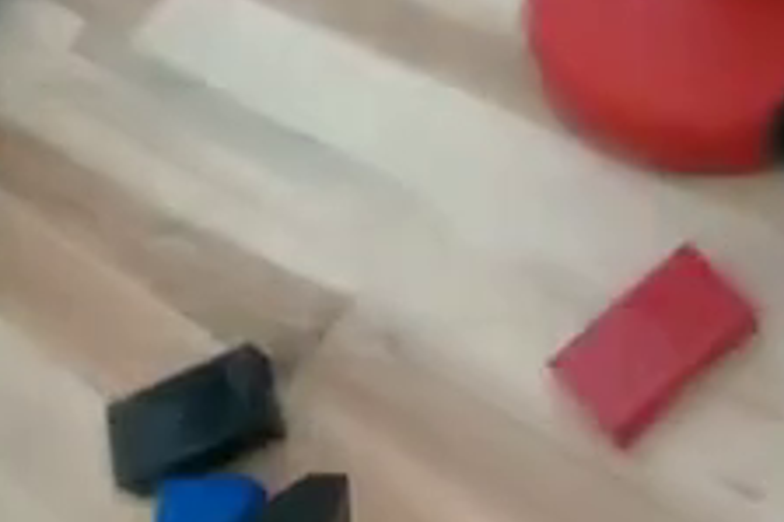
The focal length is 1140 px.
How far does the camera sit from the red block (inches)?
14.0 inches
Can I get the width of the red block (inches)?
1.5 inches
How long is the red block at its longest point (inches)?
2.4 inches
